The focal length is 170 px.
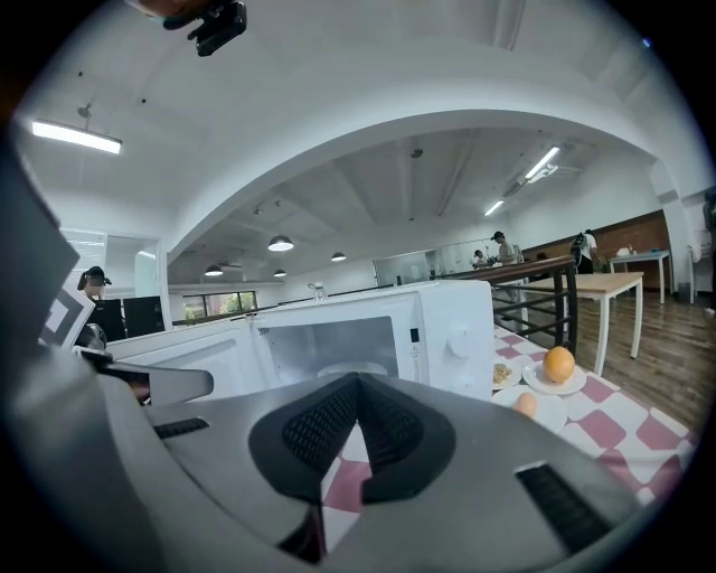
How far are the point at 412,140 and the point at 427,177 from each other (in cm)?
120.4

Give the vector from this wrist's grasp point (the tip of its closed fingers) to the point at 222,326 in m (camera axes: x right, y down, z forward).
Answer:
(-0.235, 0.018, 0.146)

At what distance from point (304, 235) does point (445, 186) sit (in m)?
4.17

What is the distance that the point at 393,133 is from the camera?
0.99 metres

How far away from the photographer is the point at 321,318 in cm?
28.0

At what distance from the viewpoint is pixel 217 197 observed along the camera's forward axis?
1.44 metres

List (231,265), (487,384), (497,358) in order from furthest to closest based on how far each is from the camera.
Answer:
1. (231,265)
2. (497,358)
3. (487,384)

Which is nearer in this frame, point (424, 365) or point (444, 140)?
point (424, 365)

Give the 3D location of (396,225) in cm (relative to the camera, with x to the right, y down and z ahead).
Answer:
(120.0, -186.5, 490.1)

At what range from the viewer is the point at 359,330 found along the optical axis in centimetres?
53.7

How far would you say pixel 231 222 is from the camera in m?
3.23

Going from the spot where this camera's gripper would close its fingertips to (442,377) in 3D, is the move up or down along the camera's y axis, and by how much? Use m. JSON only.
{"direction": "down", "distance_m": 0.072}

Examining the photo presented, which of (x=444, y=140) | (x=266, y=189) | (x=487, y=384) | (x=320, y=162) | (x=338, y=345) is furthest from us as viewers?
(x=444, y=140)

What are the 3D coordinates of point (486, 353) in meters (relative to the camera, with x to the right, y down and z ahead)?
(0.170, 0.088, 0.184)

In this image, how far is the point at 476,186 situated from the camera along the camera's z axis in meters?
3.51

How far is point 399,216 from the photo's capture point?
15.952 ft

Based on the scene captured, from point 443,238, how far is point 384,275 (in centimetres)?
209.7

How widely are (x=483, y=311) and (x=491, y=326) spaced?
0.02 m

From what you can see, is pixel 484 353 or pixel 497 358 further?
pixel 497 358

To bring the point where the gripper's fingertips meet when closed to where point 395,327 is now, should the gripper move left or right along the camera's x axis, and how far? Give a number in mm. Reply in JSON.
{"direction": "right", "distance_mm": 65}

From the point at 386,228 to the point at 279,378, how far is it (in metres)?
5.12

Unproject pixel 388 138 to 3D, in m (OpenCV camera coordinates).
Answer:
(0.241, -1.132, 1.033)

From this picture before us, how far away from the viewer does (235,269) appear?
4.69 meters

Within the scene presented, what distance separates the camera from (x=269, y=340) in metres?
0.35

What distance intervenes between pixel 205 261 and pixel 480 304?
6334 mm

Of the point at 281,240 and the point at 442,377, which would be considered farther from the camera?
the point at 281,240

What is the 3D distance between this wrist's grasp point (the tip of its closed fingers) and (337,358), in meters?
0.49
